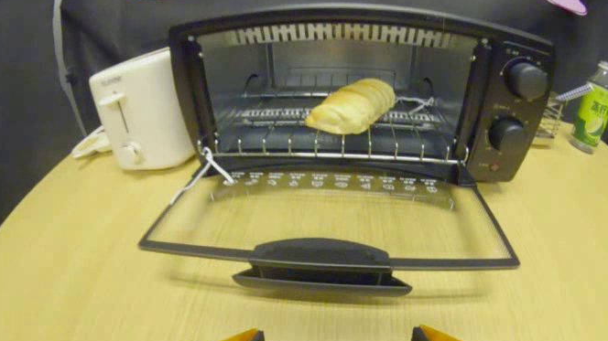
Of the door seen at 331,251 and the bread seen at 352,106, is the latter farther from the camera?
yep
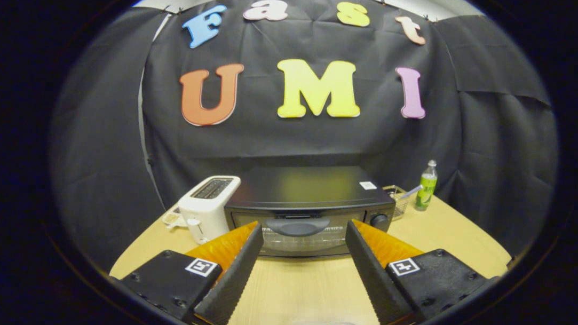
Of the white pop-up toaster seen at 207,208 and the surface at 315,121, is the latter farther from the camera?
yep
